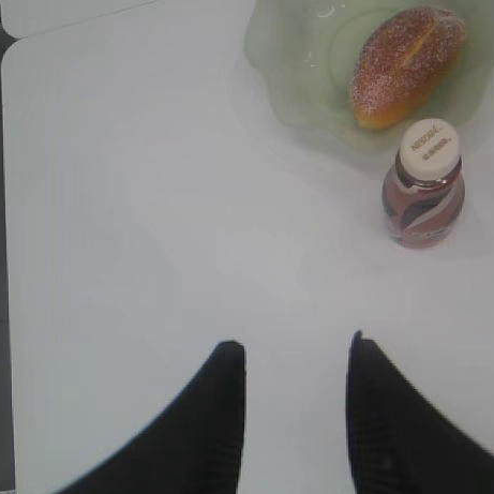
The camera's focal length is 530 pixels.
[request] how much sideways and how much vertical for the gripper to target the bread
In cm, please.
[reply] right by 9.2 cm, then up by 6.2 cm
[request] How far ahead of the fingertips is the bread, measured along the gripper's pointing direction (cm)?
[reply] 33.0 cm
